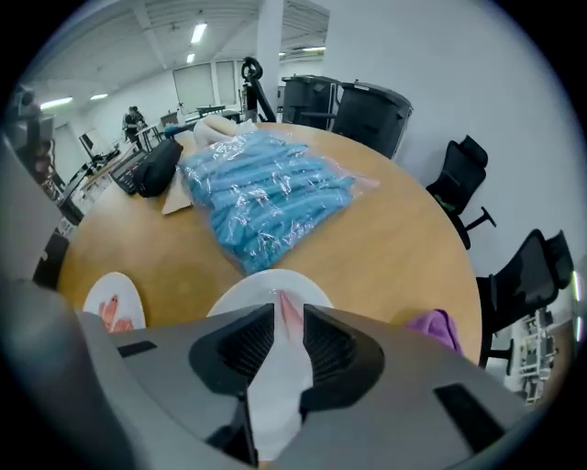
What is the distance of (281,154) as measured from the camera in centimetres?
19.0

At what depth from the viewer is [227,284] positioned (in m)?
0.129

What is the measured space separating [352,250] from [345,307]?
70 millimetres

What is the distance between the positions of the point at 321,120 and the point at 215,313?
174.5cm

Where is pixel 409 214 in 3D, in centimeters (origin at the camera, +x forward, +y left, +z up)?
(22.0, -22.9, 4.3)

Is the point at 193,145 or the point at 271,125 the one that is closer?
the point at 193,145

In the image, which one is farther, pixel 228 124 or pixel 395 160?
pixel 395 160

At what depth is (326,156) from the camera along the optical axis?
1.002 feet

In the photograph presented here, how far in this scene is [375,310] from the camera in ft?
0.415

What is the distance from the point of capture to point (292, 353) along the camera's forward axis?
0.318 ft

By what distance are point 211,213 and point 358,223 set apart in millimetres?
196

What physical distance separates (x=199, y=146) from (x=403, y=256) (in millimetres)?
459

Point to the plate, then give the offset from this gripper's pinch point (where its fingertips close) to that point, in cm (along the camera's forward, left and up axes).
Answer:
[241, 288], offset (0.9, 3.7, 0.7)

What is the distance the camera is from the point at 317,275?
0.144 metres

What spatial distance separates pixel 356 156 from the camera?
331 millimetres

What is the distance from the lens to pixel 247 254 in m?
0.129

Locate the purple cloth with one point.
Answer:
(433, 324)

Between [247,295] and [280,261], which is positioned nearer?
[247,295]

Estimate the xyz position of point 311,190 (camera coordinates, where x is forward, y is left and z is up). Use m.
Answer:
(0.169, -0.025, 0.058)
